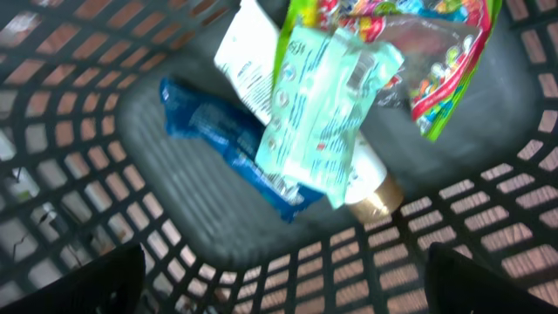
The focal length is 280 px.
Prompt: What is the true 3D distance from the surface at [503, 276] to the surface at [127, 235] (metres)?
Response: 0.29 m

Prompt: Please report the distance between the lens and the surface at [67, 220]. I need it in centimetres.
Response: 22 cm

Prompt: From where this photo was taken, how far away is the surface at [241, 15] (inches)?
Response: 9 in

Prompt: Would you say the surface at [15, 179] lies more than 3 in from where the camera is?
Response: yes

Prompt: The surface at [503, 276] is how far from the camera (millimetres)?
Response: 162 mm

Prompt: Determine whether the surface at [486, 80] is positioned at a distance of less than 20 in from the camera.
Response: yes

